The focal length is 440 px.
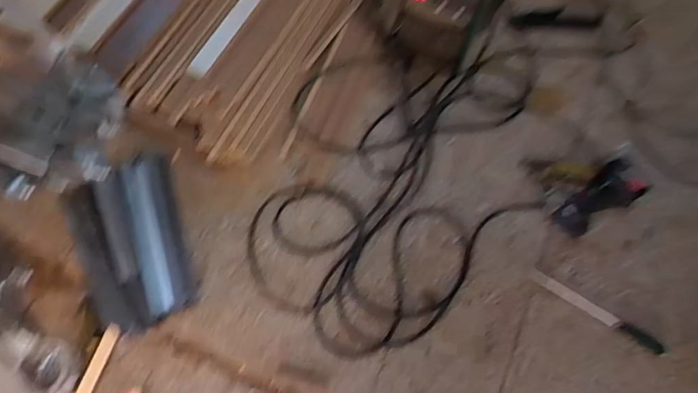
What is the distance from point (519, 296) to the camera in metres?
1.096

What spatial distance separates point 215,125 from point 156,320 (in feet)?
1.820

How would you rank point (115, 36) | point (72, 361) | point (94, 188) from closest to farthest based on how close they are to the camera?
point (72, 361)
point (94, 188)
point (115, 36)

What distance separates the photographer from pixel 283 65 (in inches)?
53.33

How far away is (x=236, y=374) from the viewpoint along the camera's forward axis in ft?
3.512

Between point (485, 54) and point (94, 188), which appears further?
point (485, 54)

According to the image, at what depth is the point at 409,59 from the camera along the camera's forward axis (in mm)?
1340

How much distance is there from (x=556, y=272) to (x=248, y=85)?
100.1 cm

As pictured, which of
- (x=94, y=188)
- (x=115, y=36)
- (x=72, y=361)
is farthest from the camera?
(x=115, y=36)

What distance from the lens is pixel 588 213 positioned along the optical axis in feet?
3.614

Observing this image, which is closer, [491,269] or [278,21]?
[491,269]

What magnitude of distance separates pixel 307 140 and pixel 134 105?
51.3 cm

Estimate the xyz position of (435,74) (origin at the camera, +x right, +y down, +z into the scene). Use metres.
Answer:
(0.255, -0.360, 1.312)

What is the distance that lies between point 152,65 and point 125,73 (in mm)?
81

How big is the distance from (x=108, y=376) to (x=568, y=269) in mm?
1147

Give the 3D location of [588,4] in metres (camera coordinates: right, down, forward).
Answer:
(0.773, -0.620, 1.433)

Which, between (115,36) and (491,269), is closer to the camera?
(491,269)

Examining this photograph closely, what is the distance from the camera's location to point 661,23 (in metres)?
1.299

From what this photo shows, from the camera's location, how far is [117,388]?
1027 mm

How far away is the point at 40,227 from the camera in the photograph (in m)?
1.208

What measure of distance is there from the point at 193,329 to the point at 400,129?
2.543 feet

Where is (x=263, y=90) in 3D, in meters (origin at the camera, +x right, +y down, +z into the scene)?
(-0.257, -0.319, 1.328)

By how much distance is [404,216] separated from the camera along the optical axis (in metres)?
1.215
